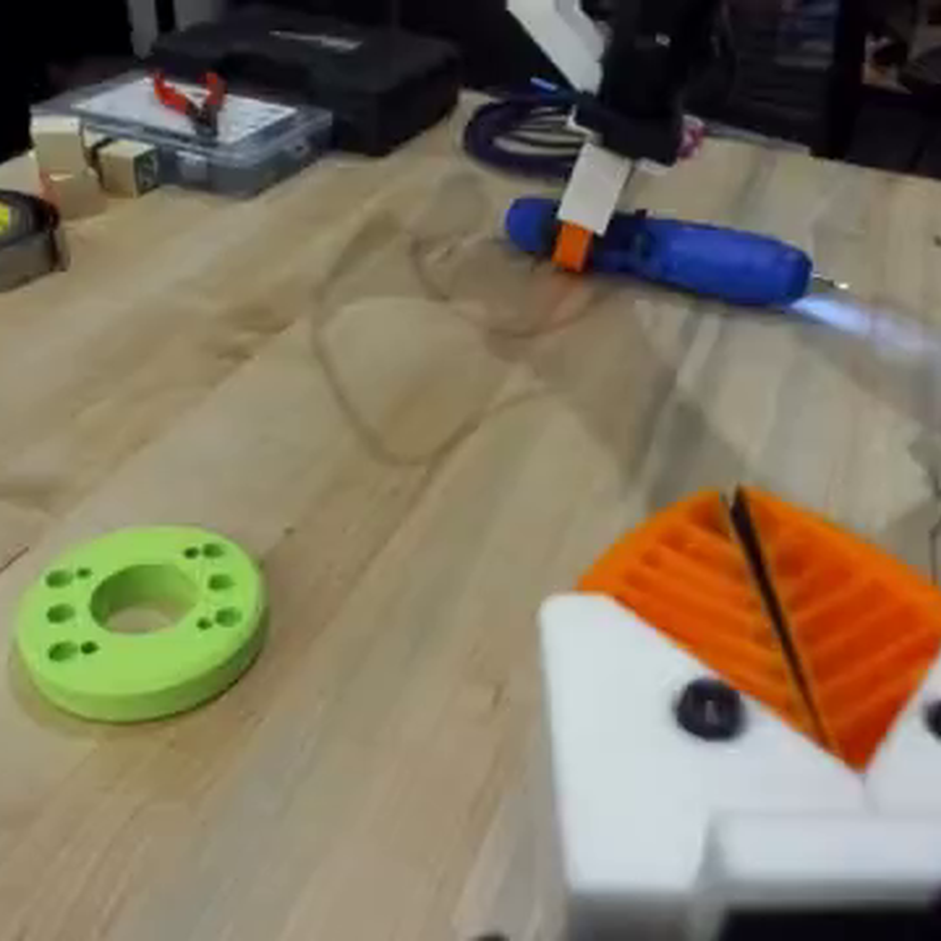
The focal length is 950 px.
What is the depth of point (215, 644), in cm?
34.4
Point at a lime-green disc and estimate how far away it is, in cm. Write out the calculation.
Position in the image: (139, 618)
Edge pixels: (16, 624), (262, 624)
Apparent size = 262 − 16 = 246 px
Real size ≈ 8.7 cm
Distance from the camera = focal length × real size ÷ apparent size = 950 × 8.7 ÷ 246 = 33.6 cm
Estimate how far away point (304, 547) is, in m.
0.41
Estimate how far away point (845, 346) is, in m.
0.60
